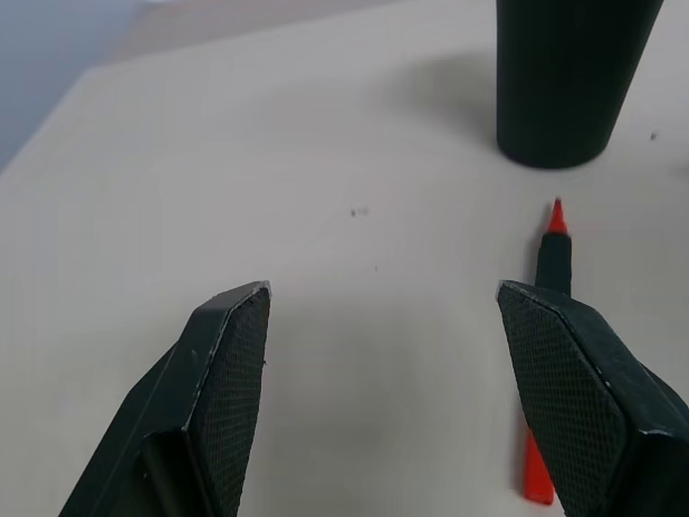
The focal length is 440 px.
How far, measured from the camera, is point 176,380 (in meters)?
0.065

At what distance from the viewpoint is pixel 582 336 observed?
0.071 metres

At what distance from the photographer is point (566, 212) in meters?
0.221

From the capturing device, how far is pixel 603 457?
0.205 feet

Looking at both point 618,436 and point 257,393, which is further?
point 257,393

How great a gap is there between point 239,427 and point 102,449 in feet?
0.072

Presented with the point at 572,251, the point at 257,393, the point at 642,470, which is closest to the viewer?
the point at 642,470

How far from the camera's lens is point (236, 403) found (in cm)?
7.5

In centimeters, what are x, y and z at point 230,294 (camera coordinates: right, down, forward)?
(-2.4, 0.8, 9.3)

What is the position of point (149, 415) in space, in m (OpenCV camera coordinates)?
(-0.027, 0.022, 0.061)

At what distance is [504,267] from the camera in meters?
0.205

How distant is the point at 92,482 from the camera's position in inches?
2.20

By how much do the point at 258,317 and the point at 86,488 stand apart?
4.4 centimetres

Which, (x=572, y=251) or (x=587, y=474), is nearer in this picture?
(x=587, y=474)

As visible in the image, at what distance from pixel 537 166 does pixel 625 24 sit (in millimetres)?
80

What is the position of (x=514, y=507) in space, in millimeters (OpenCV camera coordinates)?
(53, 77, 136)

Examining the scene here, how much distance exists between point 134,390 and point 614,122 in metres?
0.251

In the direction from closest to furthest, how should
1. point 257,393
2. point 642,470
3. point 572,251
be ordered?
point 642,470
point 257,393
point 572,251

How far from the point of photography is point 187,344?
0.071 meters

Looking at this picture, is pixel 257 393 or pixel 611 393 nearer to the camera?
pixel 611 393

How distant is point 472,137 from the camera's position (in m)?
0.275

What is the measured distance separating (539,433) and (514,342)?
21 millimetres
